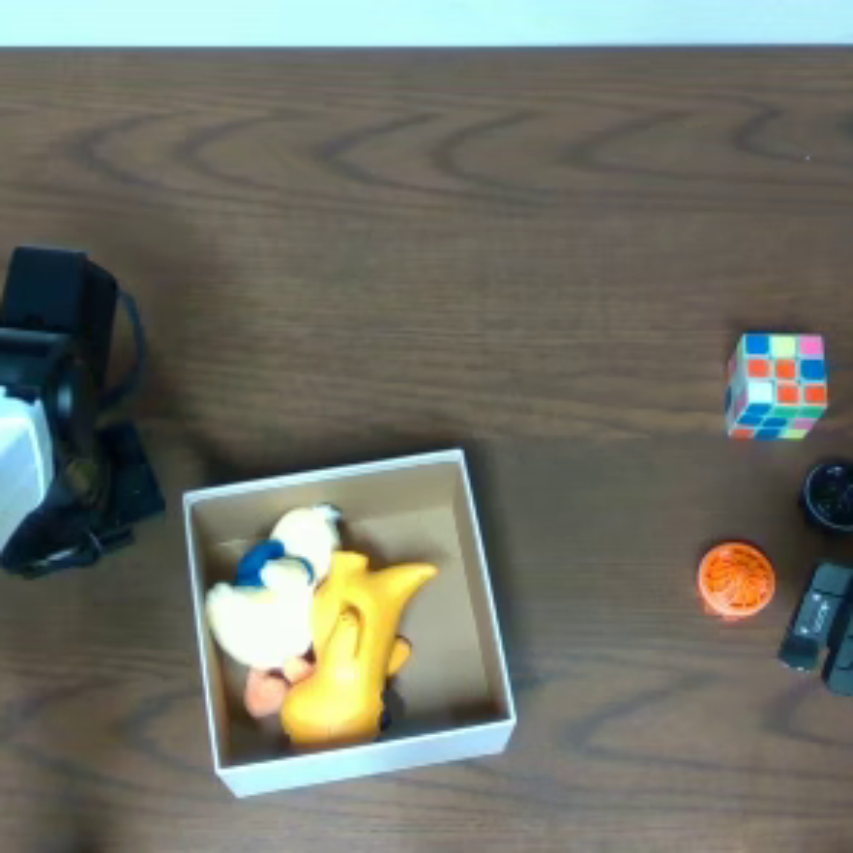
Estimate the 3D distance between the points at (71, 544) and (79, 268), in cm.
16.7
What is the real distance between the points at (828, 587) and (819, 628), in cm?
2.4
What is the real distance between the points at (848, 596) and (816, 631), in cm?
2.6
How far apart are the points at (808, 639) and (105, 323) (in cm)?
42.7
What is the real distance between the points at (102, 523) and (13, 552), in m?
0.054
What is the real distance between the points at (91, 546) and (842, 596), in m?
0.429
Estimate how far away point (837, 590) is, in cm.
73.8
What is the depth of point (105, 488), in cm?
74.6
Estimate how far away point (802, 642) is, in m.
0.754
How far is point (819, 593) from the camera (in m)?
0.739
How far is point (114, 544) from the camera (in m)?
0.791
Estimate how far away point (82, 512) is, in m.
0.735
